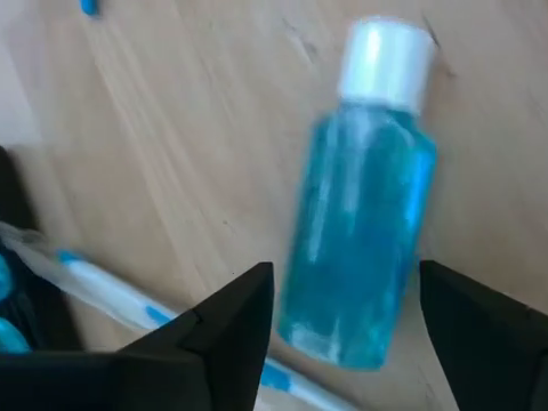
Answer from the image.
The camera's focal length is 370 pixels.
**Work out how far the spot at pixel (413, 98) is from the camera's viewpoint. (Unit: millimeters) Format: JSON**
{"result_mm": 90}

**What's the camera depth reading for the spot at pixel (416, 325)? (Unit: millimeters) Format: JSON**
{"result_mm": 106}

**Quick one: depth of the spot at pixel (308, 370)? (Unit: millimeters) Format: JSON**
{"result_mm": 124}

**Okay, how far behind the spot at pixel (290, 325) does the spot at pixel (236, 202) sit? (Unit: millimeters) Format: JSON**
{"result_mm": 31}

